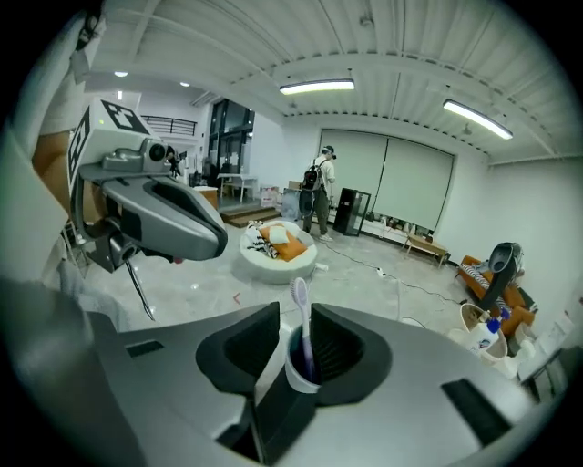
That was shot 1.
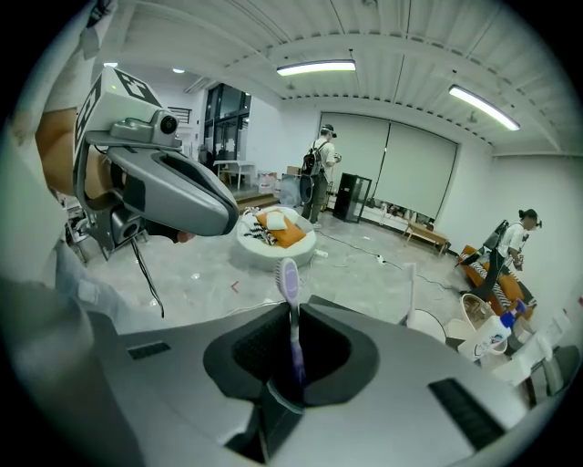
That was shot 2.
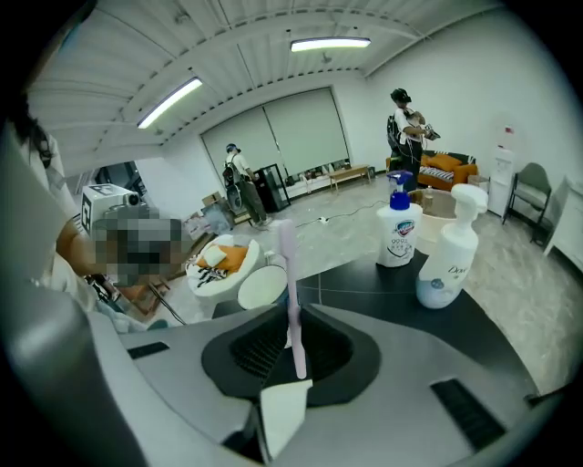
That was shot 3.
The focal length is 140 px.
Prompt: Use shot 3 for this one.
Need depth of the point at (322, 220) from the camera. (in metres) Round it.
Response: about 2.1 meters

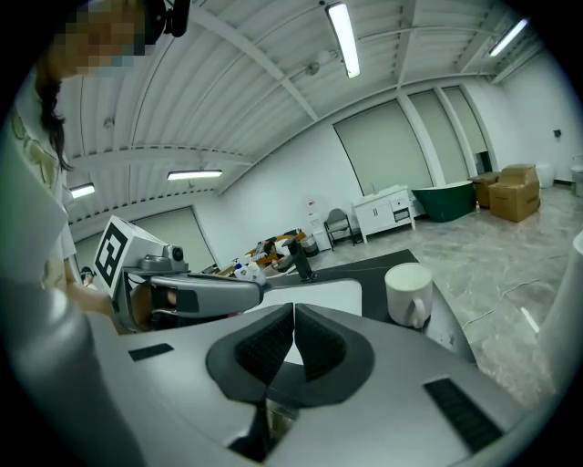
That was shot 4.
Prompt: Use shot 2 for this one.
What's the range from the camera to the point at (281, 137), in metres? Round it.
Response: about 3.6 meters

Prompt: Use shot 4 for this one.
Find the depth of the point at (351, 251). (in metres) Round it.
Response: about 2.6 meters

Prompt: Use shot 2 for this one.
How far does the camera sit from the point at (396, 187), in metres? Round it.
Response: about 2.9 meters

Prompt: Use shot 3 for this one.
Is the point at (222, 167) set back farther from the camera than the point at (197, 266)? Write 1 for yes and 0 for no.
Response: 1

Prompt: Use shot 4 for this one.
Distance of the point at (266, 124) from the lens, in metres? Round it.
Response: about 2.4 meters

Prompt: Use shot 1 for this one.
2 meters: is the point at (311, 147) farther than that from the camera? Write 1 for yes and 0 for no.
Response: 1

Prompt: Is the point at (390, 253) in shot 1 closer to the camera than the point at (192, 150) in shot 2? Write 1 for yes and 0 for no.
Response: 1

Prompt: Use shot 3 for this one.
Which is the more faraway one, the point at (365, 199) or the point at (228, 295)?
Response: the point at (365, 199)

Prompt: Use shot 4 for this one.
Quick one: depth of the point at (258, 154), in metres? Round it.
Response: about 3.4 meters

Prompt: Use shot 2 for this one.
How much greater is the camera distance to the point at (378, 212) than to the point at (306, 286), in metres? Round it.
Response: about 1.9 meters

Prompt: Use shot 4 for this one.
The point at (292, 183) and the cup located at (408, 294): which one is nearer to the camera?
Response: the cup located at (408, 294)

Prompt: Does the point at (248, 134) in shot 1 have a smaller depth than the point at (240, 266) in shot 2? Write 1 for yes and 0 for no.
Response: 0

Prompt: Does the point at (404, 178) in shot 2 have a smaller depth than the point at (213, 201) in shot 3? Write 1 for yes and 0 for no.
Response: 1

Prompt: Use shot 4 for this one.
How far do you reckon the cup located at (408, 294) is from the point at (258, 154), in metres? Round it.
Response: about 4.2 meters

